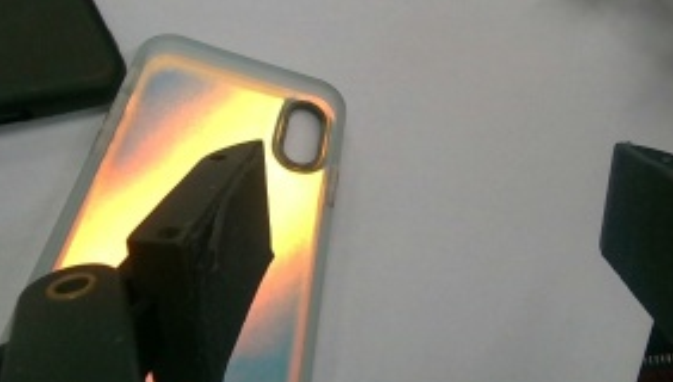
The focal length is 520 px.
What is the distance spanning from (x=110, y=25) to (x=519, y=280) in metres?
0.177

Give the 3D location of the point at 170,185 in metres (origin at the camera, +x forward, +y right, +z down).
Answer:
(0.165, -0.051, -0.002)

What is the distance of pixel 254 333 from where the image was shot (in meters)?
0.152

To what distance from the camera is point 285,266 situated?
164 millimetres

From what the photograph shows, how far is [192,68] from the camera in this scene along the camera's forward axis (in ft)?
0.624

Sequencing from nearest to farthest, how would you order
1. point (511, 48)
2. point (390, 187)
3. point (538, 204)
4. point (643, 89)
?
point (390, 187)
point (538, 204)
point (511, 48)
point (643, 89)

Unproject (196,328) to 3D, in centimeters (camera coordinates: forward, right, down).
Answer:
(7.5, -1.9, 1.9)

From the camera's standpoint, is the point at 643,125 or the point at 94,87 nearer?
the point at 94,87

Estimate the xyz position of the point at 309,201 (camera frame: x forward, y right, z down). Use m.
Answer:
(0.178, -0.009, 0.003)

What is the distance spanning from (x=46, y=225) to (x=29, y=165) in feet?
0.065

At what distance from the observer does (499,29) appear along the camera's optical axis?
272mm

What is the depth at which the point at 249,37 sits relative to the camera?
208 millimetres

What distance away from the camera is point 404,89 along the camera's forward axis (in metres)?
0.223

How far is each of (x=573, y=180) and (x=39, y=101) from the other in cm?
21.2

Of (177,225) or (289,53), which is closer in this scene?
(177,225)

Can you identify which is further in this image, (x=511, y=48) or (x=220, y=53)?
(x=511, y=48)

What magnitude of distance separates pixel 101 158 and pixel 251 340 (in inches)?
2.81

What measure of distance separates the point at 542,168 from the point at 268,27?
13.6cm

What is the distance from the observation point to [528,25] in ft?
0.931

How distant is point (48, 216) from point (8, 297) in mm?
24

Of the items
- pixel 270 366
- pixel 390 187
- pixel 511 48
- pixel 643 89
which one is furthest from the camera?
pixel 643 89

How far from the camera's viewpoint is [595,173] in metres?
0.240

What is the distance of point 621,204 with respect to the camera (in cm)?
9.5
